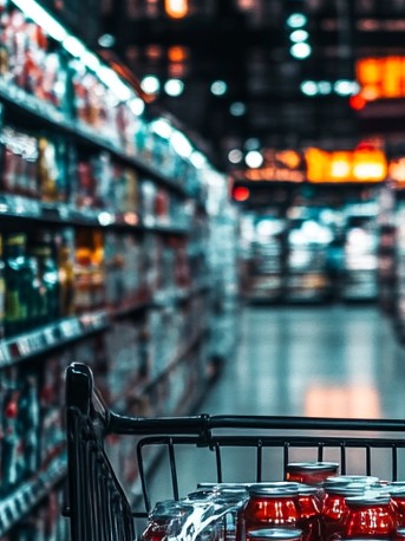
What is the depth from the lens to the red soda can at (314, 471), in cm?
225.6
